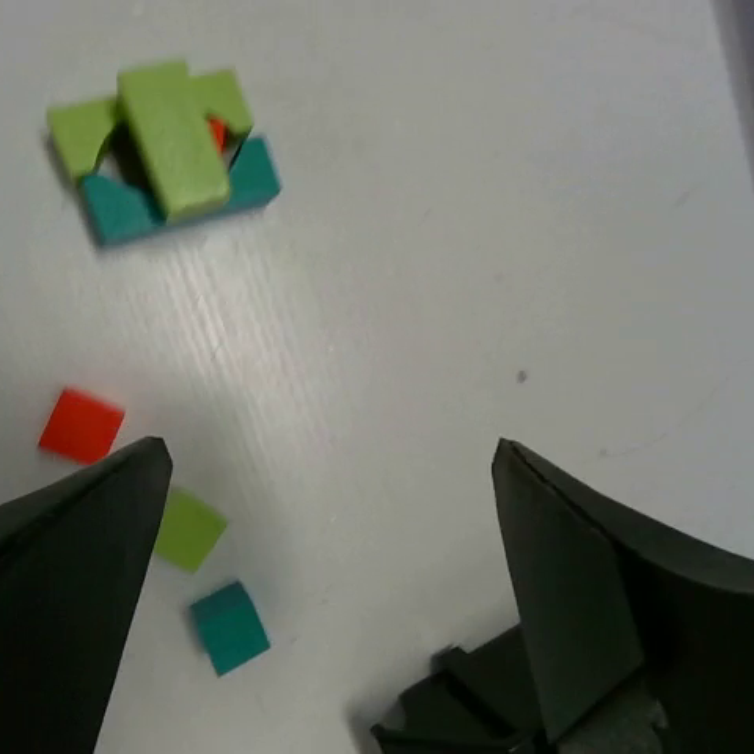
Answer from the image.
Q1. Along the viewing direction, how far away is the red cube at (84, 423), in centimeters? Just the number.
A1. 24

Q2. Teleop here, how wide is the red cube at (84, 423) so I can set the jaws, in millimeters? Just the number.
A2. 25

